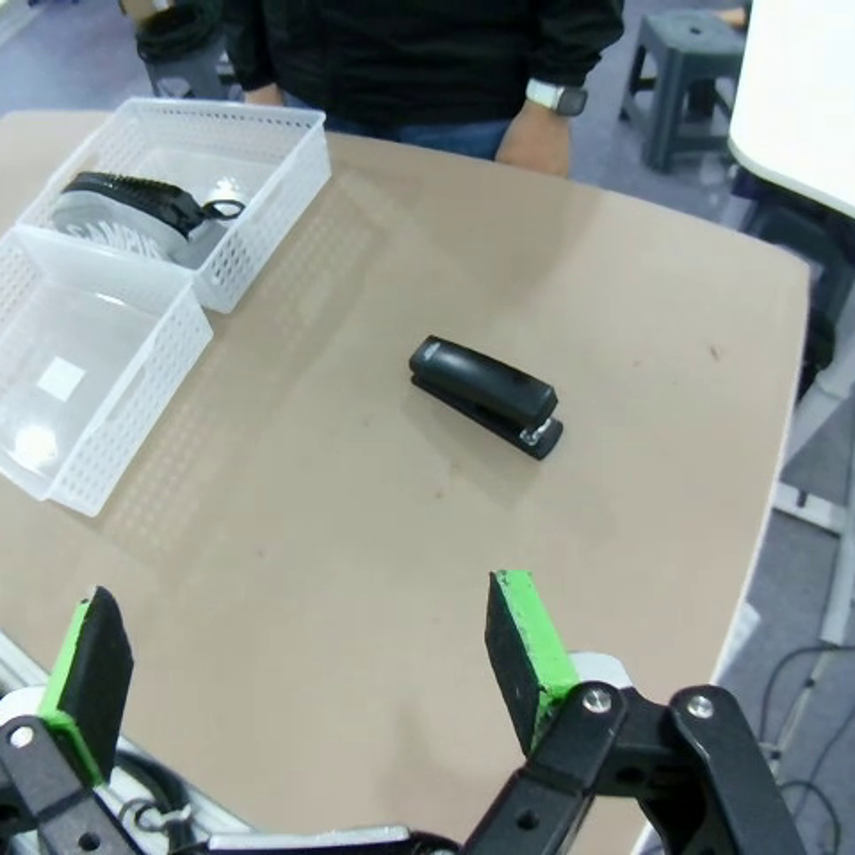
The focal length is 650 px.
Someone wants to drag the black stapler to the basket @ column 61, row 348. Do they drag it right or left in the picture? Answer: Left
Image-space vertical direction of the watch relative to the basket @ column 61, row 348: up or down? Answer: Up
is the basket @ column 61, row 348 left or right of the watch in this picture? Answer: Left
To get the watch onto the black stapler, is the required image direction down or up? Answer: Down
